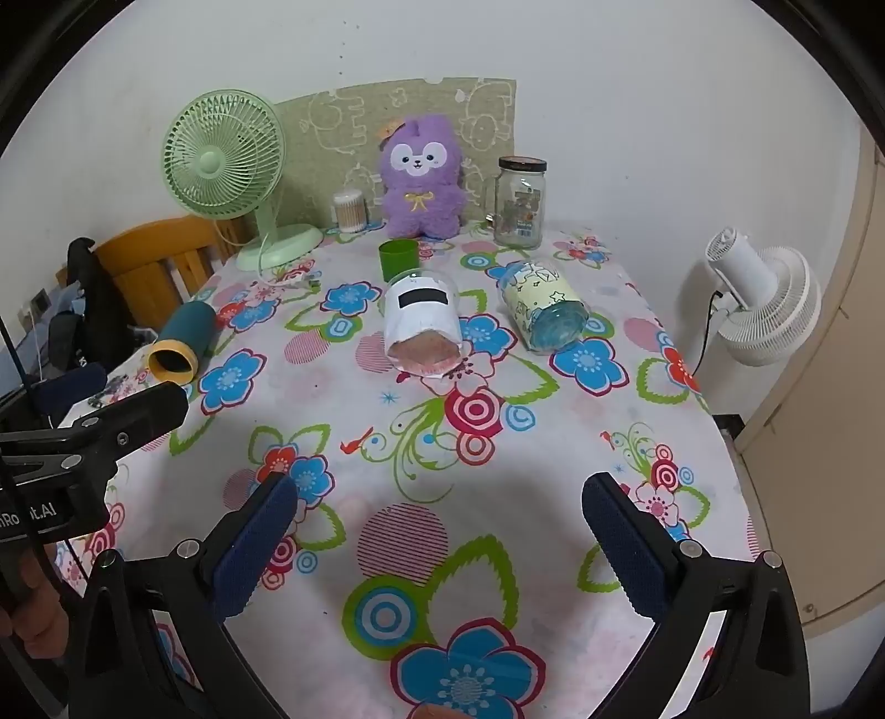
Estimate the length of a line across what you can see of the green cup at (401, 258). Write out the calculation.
Physical size ≈ 4.8 cm
Opposite edges: (380, 262), (419, 255)
Size in the image = sqrt((419 - 380)^2 + (262 - 255)^2) = 40 px
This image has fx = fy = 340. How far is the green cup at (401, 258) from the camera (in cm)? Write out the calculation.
Depth = focal length * physical size / size in the image = 340 * 4.8 / 40 = 40.8 cm
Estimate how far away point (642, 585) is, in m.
0.06
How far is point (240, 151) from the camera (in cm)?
32.9
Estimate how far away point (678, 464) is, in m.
0.22
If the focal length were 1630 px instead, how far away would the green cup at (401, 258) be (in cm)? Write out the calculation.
Depth = focal length * physical size / size in the image = 1630 * 4.8 / 40 = 195.6 cm
